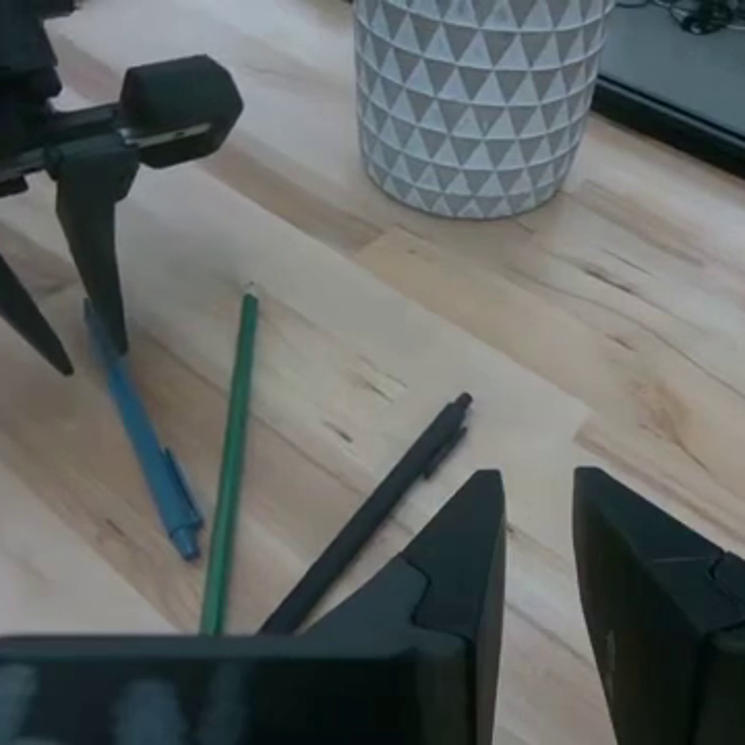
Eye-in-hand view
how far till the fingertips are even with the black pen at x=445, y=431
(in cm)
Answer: About 15.8 cm
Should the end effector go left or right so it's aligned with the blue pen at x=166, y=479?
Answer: Left
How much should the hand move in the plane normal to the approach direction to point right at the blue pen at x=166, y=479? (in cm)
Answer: 12.9 cm left; 7.3 cm down
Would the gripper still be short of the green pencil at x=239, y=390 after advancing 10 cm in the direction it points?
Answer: Yes
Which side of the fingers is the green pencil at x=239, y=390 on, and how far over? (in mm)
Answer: 112 mm left
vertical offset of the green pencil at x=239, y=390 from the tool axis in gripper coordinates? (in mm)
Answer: 52 mm down
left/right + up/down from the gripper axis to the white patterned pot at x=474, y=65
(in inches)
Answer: 0.4 in left; 3.2 in up
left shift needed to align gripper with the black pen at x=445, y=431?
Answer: Yes
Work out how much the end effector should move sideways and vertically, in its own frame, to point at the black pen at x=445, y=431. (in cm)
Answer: 2.3 cm left; 6.5 cm down
